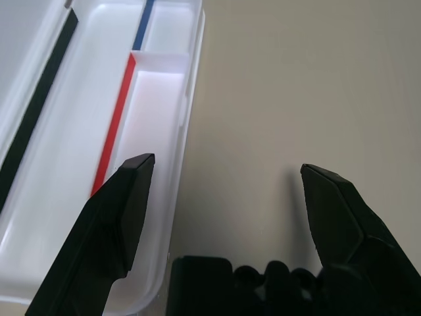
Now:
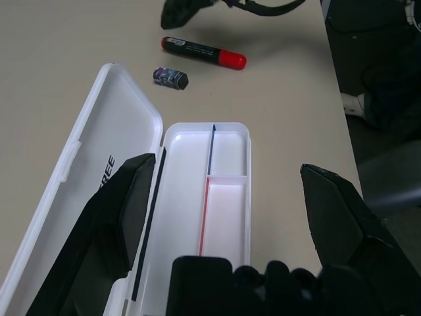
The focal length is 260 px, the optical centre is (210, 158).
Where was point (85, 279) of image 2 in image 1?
on the gripper
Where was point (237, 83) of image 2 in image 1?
out of view
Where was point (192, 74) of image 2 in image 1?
out of view
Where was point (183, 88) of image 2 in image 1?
out of view
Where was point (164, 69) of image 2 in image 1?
out of view
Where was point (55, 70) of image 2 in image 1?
out of view
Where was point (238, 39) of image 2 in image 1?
out of view
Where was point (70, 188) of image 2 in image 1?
out of view
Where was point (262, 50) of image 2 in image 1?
out of view
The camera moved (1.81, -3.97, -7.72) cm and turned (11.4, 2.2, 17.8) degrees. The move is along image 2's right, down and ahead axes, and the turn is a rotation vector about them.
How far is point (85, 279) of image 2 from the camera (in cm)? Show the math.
Same point in image 1: it moves with the camera, so can't triangulate
Estimated depth ≈ 6.9 cm
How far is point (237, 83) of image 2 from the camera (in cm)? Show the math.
Same point in image 1: out of view, so can't triangulate
Estimated depth ≈ 31.1 cm
